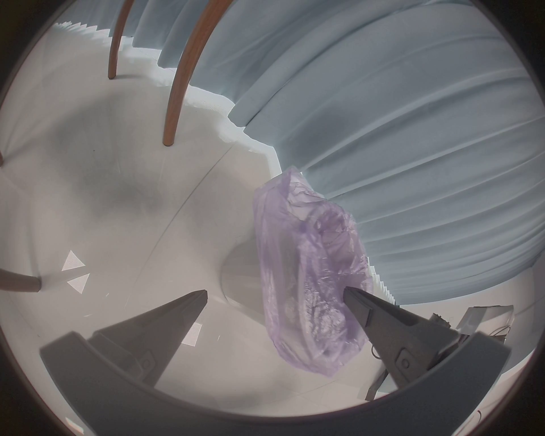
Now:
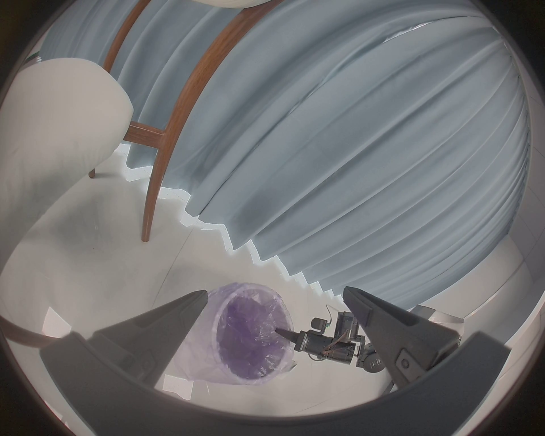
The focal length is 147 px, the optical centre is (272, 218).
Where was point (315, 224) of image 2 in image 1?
[395, 163]
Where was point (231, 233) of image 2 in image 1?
[283, 159]
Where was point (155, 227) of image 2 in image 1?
[186, 132]
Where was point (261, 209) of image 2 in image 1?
[334, 126]
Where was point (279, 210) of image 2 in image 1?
[363, 126]
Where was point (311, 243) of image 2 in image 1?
[375, 192]
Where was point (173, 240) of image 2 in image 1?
[207, 150]
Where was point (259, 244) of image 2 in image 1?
[313, 179]
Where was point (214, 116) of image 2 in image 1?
out of view
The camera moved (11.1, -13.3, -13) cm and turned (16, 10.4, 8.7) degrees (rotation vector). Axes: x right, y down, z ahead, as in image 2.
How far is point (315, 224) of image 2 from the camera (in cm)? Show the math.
Match in image 1: (395, 163)
Lens distortion: too large to triangulate
Depth by eye ~ 58.5 cm
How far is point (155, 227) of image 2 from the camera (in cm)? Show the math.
Match in image 1: (186, 132)
Lens distortion: too large to triangulate
Depth by eye ~ 45.4 cm
